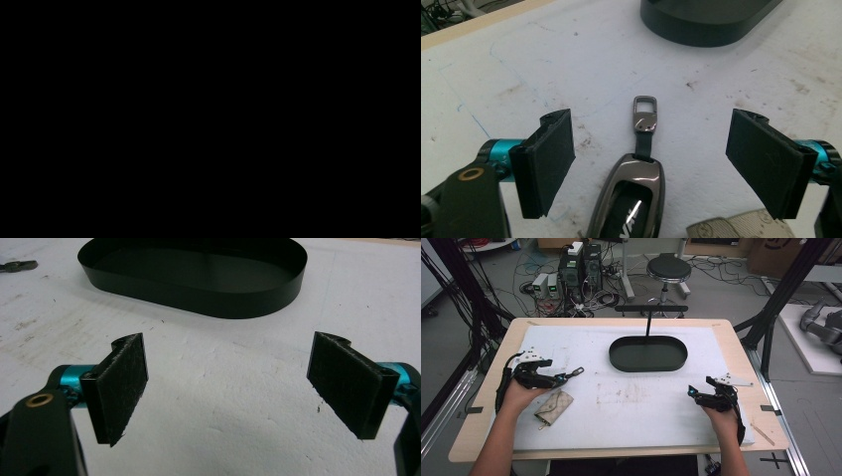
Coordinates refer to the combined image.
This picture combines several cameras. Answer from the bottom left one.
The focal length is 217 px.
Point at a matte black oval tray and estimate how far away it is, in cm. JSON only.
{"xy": [209, 302], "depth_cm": 20.8}
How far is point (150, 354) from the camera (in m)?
0.190
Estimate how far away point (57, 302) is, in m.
0.260
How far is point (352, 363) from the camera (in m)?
0.078
